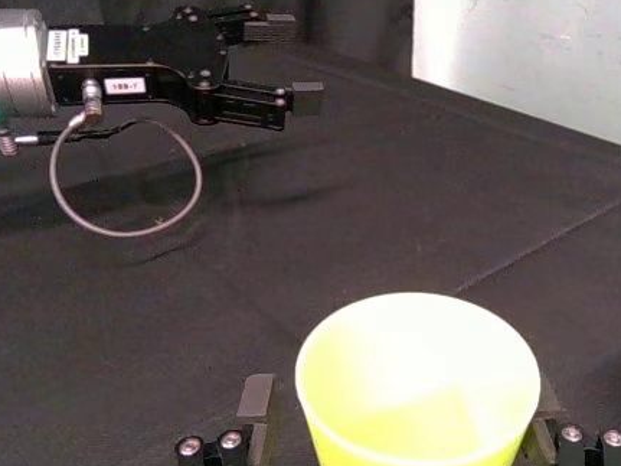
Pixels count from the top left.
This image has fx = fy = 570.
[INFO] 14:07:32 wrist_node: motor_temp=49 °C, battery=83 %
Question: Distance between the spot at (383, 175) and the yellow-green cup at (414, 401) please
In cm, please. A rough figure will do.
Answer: 28 centimeters

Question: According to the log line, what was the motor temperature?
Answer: The motor temperature was 49 °C.

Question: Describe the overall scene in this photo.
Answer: A bright yellow-green cup sits between dark gripper fingers at the bottom of the view. Another black robot gripper with a looped cable reaches in from the upper left. The background is mostly dark cloth, with a pale panel at the upper right.

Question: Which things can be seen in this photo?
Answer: A yellow-green cup, two robot grippers, a looped cable, dark cloth and a pale panel are in view.

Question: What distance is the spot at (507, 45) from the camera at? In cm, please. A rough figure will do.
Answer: 86 centimeters

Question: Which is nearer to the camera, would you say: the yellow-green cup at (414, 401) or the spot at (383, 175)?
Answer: the yellow-green cup at (414, 401)

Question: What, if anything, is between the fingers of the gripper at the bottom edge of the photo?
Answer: A yellow-green cup

